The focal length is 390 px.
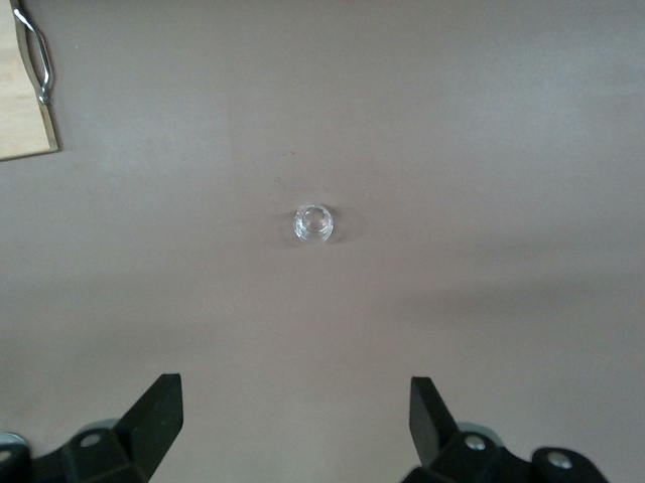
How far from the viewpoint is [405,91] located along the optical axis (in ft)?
1.661

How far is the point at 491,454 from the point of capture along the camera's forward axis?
0.328 ft

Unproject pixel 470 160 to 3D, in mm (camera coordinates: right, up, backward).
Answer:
(194, 111, -520)

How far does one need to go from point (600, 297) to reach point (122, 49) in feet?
2.416

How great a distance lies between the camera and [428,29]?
49.2cm

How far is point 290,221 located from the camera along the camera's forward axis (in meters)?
0.542

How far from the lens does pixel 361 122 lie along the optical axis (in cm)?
51.5

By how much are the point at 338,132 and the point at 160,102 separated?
24.1 centimetres

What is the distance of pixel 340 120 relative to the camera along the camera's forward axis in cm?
51.5

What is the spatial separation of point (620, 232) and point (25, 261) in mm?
845

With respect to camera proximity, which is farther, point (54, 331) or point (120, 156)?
point (54, 331)

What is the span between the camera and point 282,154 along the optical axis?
52.6 cm

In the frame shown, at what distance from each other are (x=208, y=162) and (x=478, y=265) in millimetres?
400

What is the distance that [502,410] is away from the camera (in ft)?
1.912

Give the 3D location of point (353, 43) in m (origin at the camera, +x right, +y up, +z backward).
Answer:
(0.036, 0.256, -0.498)

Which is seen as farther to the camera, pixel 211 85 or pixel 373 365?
pixel 373 365

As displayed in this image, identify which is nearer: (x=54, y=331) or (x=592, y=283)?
(x=592, y=283)

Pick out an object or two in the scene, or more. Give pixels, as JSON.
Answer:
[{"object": "glass", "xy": [312, 222]}]
